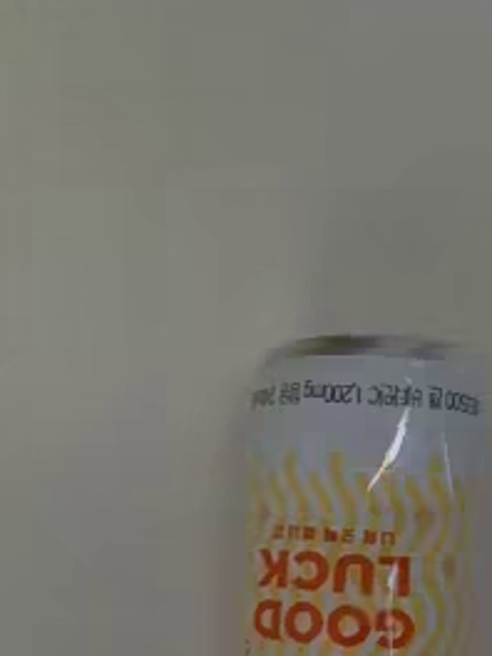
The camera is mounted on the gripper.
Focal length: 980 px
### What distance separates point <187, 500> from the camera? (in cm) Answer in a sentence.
The estimated depth of point <187, 500> from the camera is 24.6 centimeters.

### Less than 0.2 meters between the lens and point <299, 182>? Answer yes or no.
no

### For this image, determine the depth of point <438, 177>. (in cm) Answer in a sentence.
The estimated depth of point <438, 177> from the camera is 25.2 centimeters.

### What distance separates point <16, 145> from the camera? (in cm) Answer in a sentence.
The z-distance from the camera to point <16, 145> is 28.0 centimeters.

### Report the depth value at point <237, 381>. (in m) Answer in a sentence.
In this image, the depth of point <237, 381> is roughly 0.251 meters.

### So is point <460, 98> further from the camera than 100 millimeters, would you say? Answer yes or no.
yes

